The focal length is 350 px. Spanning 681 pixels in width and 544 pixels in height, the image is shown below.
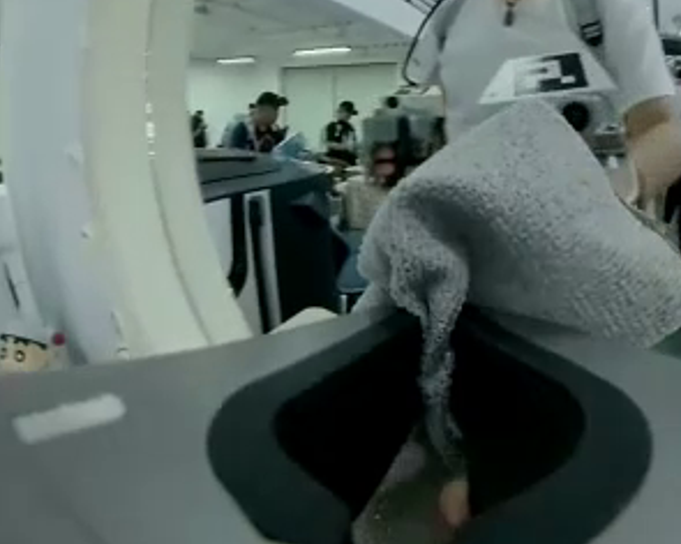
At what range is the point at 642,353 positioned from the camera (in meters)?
0.065

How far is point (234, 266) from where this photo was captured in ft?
2.893

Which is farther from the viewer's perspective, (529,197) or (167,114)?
(167,114)

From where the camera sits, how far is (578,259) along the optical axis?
78 mm

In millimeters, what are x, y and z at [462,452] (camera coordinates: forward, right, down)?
(113, 36, 62)

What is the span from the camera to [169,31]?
20.1 cm

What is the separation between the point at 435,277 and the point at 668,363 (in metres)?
0.061

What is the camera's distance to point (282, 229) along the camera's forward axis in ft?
3.172

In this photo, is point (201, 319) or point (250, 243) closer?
point (201, 319)

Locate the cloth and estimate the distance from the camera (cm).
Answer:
(525,217), 7.9 cm

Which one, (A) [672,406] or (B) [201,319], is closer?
(A) [672,406]

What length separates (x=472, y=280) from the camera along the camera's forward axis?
96 millimetres

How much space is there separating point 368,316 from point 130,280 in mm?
190

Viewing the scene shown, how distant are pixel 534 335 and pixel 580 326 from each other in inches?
0.63

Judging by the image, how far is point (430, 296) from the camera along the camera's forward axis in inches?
3.83

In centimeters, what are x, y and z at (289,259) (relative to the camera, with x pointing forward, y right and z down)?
(101.5, -14.0, -3.3)

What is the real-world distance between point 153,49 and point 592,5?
60.0 centimetres

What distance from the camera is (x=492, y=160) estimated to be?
8.4 cm
